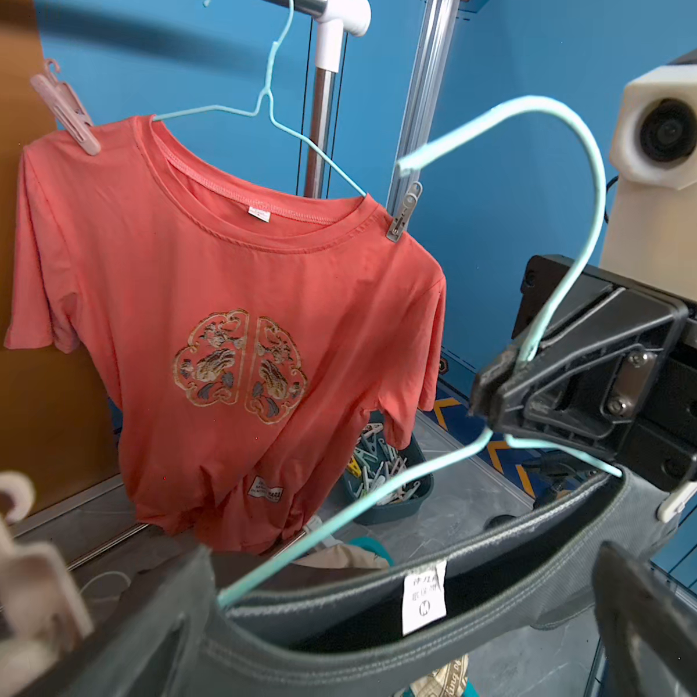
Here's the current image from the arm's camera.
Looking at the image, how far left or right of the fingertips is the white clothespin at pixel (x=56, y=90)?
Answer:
Left 28.2 cm
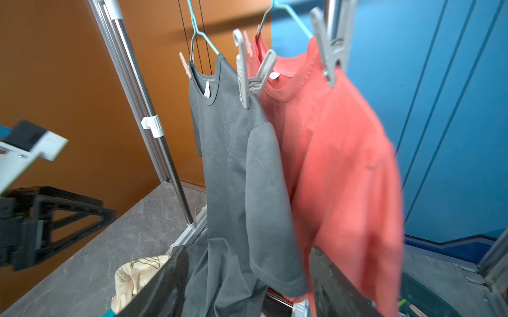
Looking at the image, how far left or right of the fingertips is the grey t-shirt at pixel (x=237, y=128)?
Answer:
Left 1.6 cm
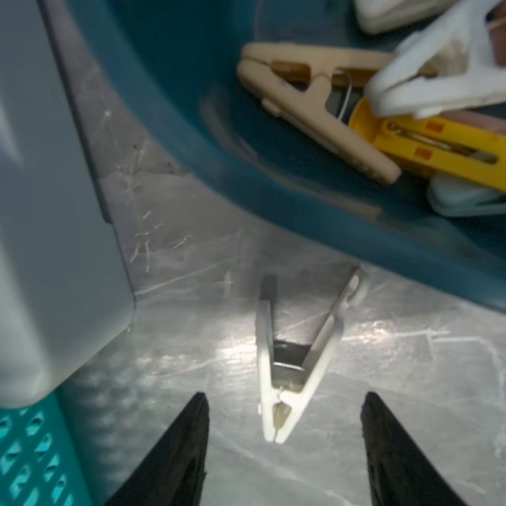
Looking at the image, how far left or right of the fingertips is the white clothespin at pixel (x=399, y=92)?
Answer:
Right 2.8 cm
